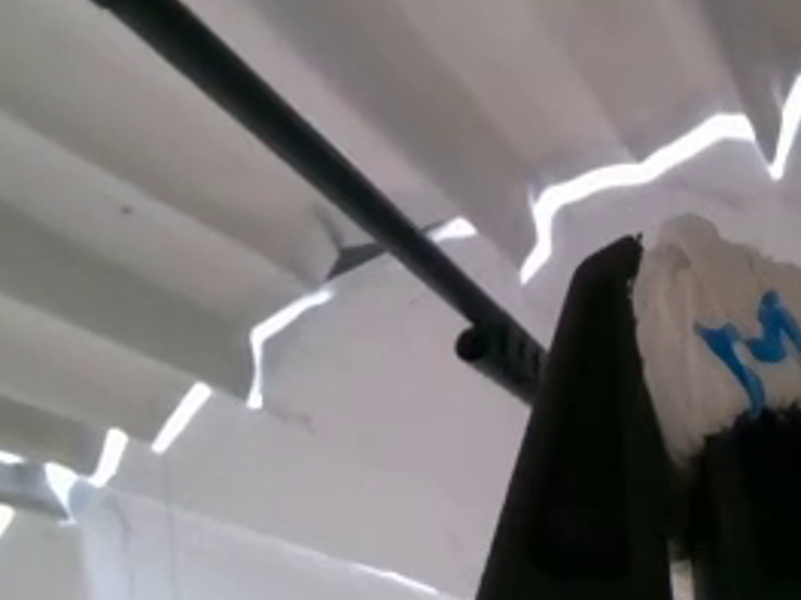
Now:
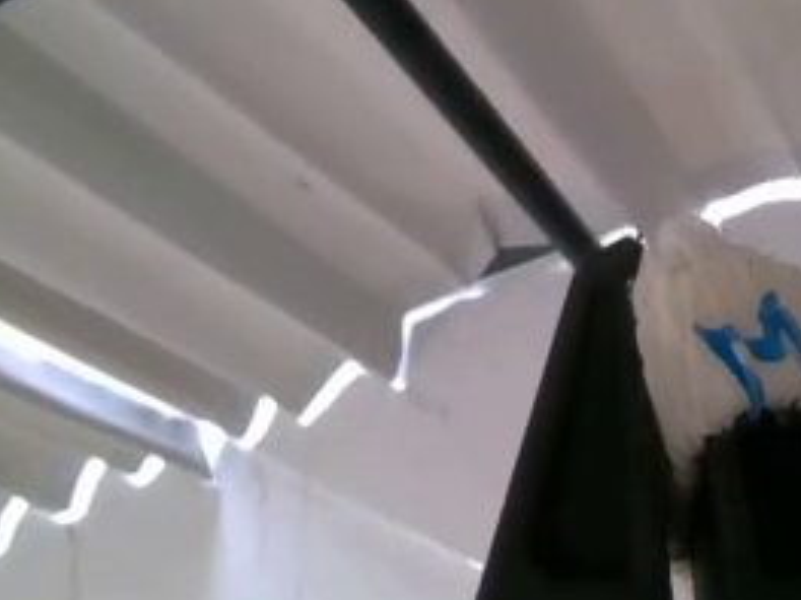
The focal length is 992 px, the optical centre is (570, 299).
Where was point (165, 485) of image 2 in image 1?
[17, 536]
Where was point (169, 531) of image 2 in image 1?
[28, 582]
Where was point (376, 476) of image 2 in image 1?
[242, 496]
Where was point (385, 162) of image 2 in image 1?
[212, 176]
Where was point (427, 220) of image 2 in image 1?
[264, 230]
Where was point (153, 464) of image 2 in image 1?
[1, 515]
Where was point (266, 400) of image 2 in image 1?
[114, 433]
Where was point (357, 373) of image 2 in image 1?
[207, 393]
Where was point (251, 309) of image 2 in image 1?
[86, 342]
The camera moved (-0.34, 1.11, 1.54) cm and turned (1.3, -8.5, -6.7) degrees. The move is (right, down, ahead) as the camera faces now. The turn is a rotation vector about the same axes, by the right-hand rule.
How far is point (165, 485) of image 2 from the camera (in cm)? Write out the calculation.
In image 1: (17, 536)
Lens distortion: small
With the camera's turn undone = (17, 536) rotated by (-1.3, 8.5, 6.7) degrees = (171, 489)
Parallax in x = 171 - 165 = 6 px, too small to triangulate
Depth by eye: about 174.9 cm
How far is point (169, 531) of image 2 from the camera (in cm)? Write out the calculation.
In image 1: (28, 582)
Lens distortion: small
With the camera's turn undone = (28, 582) rotated by (-1.3, 8.5, 6.7) degrees = (175, 533)
Parallax in x = 175 - 169 = 6 px, too small to triangulate
Depth by eye: about 170.1 cm
